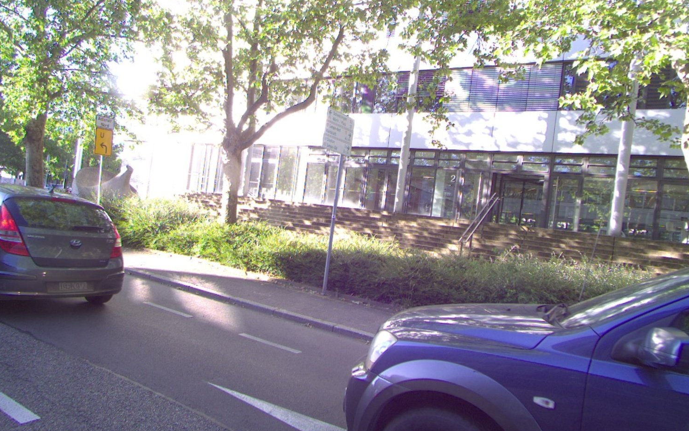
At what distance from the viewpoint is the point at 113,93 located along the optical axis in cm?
1826

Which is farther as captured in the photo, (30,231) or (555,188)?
(555,188)

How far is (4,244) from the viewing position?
4.83 metres

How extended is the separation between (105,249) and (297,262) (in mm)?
4732

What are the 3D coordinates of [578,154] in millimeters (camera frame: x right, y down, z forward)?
(9563, -2403, 19213)

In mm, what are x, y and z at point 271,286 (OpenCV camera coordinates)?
(-1543, 1439, 9582)

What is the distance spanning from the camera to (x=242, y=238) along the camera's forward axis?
11.3 m

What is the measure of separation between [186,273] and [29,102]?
1222 cm

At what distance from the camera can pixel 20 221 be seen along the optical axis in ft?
16.5

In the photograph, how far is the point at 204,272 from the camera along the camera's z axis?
10.2 meters

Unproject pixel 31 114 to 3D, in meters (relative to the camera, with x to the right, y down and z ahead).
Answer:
(-12.21, -3.81, 17.45)

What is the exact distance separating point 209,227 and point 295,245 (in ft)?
9.17

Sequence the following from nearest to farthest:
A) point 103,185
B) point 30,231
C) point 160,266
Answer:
1. point 30,231
2. point 160,266
3. point 103,185

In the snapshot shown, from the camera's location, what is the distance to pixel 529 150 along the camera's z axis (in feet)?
65.4

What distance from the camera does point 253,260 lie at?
1050 cm

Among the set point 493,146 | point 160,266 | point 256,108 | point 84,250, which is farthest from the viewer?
point 493,146

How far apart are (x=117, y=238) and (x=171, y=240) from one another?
616cm

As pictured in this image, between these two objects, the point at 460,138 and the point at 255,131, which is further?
the point at 460,138

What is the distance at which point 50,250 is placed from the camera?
5072 mm

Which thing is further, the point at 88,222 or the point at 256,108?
the point at 256,108

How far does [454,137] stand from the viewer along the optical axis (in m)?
21.5

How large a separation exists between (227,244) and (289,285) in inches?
86.0

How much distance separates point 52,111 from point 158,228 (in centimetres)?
992
